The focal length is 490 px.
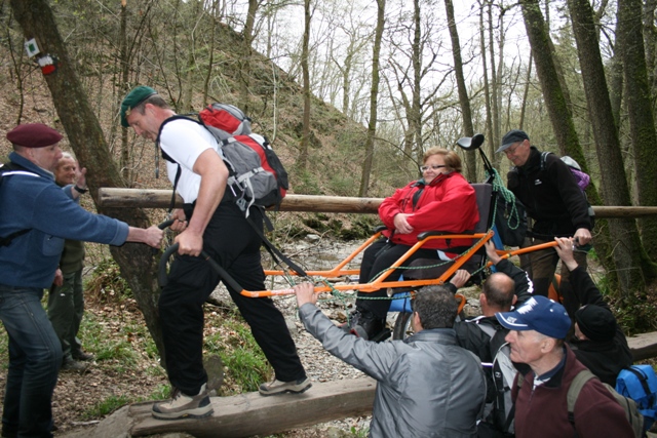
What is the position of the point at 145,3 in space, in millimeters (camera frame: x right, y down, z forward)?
(-3062, -3602, 8148)

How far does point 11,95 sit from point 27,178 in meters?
13.9

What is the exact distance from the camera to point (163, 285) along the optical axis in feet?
9.53

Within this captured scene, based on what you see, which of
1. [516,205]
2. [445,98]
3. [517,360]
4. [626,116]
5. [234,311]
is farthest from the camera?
[445,98]

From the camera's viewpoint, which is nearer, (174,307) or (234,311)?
(174,307)

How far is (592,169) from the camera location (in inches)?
712

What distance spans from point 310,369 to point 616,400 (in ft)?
12.6

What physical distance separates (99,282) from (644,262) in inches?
310

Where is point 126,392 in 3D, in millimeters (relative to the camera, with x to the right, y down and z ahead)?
(-1685, 1449, 4074)

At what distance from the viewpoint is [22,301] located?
2877 mm

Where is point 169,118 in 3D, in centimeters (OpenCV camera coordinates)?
(-90, -57, 278)

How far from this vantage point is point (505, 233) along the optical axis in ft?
13.4

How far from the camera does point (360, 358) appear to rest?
2537 millimetres

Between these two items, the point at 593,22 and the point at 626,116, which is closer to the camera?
the point at 593,22

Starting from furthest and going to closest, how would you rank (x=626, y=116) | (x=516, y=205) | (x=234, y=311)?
(x=626, y=116) → (x=234, y=311) → (x=516, y=205)

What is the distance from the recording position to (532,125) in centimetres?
2723

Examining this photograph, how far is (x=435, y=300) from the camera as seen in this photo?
2.64 meters

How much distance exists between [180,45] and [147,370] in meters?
7.37

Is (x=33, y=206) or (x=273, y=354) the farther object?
(x=273, y=354)

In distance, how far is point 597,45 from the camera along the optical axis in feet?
23.8

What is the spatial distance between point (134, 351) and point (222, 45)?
275 inches

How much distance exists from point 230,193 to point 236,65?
8018 millimetres

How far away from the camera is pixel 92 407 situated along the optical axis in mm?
3709
